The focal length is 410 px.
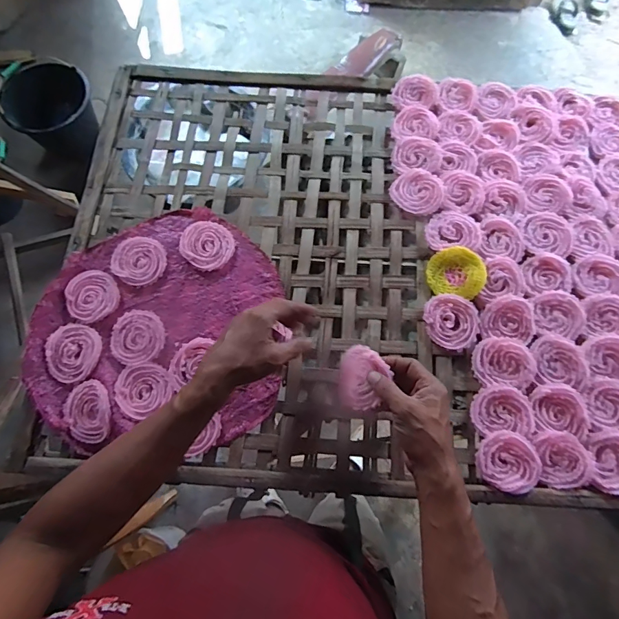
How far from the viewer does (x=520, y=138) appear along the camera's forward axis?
2.106ft

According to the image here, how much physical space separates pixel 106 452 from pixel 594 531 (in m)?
1.414

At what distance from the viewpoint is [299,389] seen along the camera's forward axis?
54.1 cm

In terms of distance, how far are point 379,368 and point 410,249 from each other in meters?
0.202

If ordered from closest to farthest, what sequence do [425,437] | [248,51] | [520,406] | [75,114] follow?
[425,437] → [520,406] → [75,114] → [248,51]

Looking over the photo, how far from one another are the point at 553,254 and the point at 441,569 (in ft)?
1.424

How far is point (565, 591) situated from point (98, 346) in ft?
4.634

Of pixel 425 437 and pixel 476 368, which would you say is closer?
pixel 425 437

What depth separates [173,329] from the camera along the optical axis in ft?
1.832

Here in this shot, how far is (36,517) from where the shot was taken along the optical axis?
36.3 cm

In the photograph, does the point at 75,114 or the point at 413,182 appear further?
the point at 75,114

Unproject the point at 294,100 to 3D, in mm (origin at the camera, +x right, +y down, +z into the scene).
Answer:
(-24, -342, 672)

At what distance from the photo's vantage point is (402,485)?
0.495 m

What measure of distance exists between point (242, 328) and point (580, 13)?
7.678ft

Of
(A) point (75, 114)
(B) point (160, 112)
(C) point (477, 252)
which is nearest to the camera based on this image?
(C) point (477, 252)

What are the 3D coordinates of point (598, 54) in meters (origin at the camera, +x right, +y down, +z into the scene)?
(1.279, -1.127, 1.812)

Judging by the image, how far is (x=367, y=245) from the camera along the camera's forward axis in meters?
0.598

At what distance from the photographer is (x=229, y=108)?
672 mm

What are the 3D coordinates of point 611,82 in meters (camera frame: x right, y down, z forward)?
(1.269, -0.954, 1.725)

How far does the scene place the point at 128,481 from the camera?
1.276 ft

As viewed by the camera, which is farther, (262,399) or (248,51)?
(248,51)

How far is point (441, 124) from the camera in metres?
0.651

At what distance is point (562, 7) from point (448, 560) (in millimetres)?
2364
